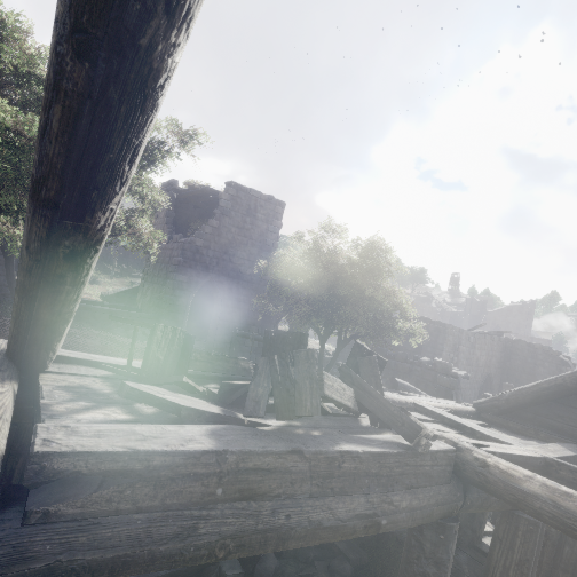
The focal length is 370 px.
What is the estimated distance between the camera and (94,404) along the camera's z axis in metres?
3.15

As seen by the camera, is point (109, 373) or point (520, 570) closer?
point (109, 373)

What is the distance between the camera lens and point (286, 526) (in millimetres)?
2921

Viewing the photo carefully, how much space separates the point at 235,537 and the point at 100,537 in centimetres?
95

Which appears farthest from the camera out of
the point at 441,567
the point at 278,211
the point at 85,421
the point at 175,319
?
the point at 278,211

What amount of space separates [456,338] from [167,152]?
22339 millimetres

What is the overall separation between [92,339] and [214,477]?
12.0 meters

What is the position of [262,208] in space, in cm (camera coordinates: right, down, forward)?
(-162, -477, 2190)

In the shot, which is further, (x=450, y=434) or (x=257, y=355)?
(x=257, y=355)

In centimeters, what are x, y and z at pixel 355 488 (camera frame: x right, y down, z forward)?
(60, 183, 344)

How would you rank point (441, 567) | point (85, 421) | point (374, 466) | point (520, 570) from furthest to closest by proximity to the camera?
1. point (520, 570)
2. point (441, 567)
3. point (374, 466)
4. point (85, 421)

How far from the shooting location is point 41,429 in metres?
2.19

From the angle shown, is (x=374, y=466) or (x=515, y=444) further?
(x=515, y=444)

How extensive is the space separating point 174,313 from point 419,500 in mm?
16761

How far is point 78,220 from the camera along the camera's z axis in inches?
74.5

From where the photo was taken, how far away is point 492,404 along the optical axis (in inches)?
339

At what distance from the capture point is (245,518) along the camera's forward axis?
273cm

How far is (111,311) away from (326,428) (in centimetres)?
1667

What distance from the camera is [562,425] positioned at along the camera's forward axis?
7771mm

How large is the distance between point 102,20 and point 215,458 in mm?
2563

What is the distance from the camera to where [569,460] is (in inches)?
243

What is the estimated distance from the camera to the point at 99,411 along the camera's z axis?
3.03m

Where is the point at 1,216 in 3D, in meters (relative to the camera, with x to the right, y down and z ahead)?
(-3.86, -0.96, 4.62)
